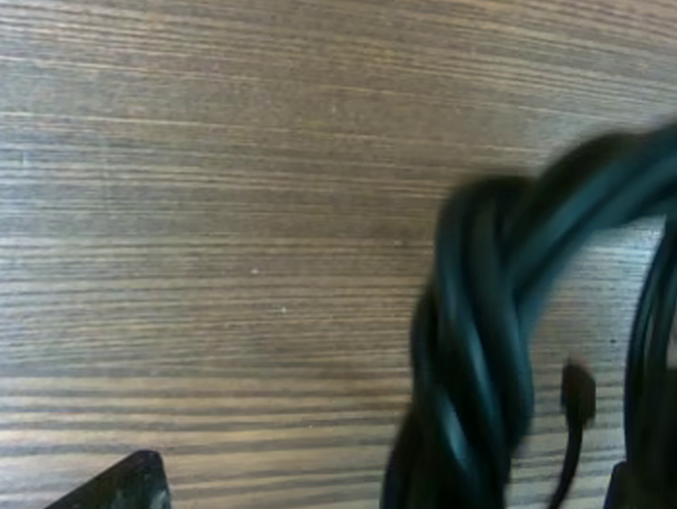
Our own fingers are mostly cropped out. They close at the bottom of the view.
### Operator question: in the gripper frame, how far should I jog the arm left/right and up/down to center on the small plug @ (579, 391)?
Right by 6.9cm and down by 7.3cm

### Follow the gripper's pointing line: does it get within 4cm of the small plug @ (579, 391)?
No

